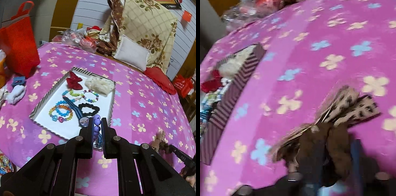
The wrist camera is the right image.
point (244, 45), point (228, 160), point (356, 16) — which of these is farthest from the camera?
point (244, 45)

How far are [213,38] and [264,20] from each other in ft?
4.236

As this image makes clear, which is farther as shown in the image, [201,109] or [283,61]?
[201,109]

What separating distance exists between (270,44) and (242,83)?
17.0cm

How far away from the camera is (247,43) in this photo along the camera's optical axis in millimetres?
626

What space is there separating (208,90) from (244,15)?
77.0 cm

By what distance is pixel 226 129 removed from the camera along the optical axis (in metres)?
0.316

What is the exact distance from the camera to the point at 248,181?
21.2cm

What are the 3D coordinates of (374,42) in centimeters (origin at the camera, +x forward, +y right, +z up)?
(26.3, 13.3, 10.3)

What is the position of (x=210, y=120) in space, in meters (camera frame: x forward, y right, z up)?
(0.294, -0.175, -0.042)

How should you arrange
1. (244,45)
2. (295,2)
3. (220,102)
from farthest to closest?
(295,2)
(244,45)
(220,102)

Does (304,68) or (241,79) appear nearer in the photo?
(304,68)

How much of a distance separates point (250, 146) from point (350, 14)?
1.258ft

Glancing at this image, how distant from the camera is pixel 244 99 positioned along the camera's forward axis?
348mm

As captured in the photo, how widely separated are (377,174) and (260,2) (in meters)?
1.118

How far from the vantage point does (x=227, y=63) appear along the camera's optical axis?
21.20 inches

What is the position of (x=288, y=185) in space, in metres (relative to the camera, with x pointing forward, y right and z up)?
(0.068, -0.006, -0.040)

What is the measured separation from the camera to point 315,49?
335 millimetres

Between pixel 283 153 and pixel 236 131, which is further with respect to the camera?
pixel 236 131

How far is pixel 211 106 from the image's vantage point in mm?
404

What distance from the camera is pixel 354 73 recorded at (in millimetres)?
238

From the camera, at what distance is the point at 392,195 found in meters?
0.051

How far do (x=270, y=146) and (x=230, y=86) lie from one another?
183mm
